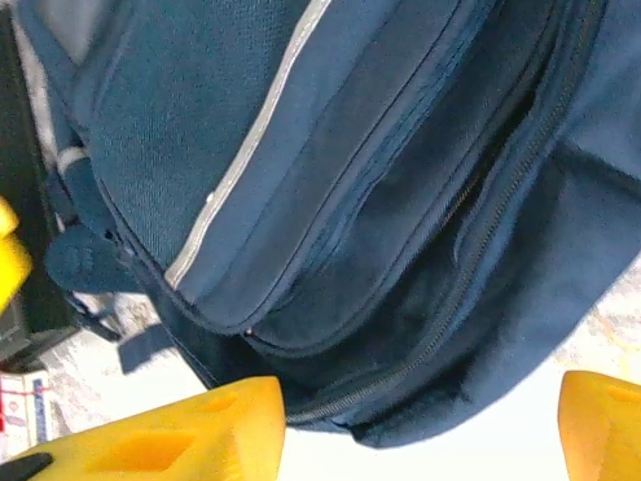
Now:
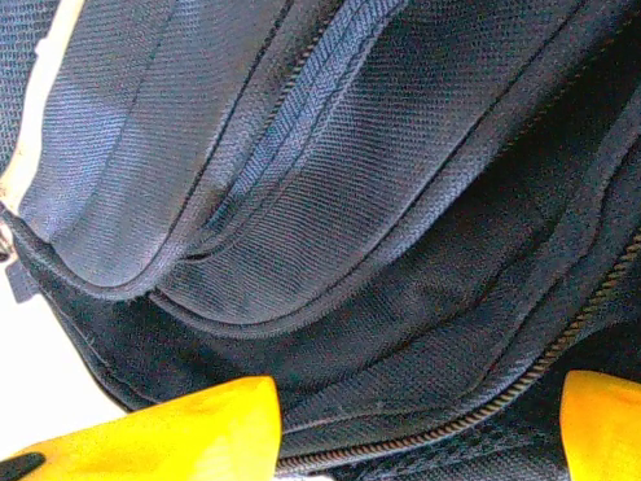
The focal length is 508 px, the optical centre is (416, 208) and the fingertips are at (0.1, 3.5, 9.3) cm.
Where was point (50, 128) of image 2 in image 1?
[207, 238]
